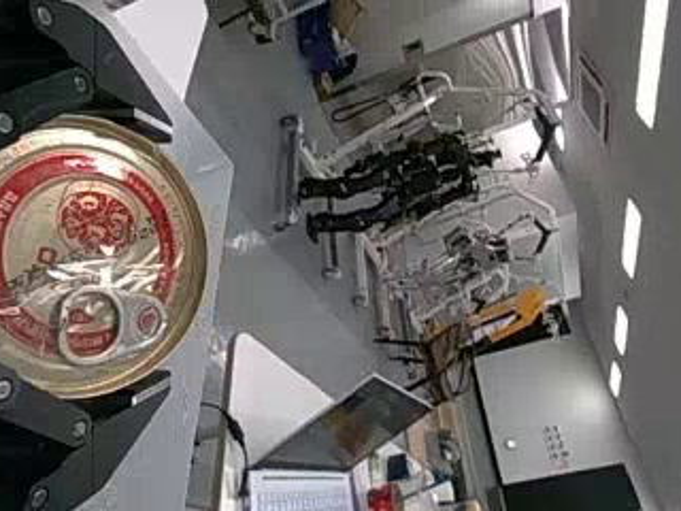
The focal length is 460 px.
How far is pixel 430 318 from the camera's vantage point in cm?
500.1

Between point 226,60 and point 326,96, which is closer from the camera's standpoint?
point 226,60

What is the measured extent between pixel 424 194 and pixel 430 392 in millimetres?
1904

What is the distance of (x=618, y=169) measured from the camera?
4.51m

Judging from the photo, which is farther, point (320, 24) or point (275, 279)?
point (320, 24)

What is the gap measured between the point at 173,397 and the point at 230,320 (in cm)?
176.8

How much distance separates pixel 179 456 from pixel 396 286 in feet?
14.18

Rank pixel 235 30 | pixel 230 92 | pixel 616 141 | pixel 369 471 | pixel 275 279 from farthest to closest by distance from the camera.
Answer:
pixel 616 141, pixel 235 30, pixel 230 92, pixel 275 279, pixel 369 471

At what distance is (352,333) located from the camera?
11.272ft

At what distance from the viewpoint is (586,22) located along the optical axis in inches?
168.47

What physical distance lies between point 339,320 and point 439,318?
2023mm

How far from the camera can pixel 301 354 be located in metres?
2.55

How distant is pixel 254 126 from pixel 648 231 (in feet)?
12.32

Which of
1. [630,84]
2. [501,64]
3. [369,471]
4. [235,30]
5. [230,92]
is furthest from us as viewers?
[501,64]

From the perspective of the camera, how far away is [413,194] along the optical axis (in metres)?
3.05

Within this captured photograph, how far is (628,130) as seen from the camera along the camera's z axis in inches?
159.96

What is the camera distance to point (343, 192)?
296.6 centimetres

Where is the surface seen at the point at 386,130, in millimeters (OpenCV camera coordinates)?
(340, -918, 3391)

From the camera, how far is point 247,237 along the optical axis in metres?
2.43

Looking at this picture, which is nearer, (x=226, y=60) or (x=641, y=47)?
(x=226, y=60)

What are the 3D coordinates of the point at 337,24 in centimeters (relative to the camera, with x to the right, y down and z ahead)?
(-2.7, -218.3, 435.0)

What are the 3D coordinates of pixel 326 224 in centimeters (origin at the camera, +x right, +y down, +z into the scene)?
(-8.9, -20.7, 312.6)

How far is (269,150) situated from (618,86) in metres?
3.23
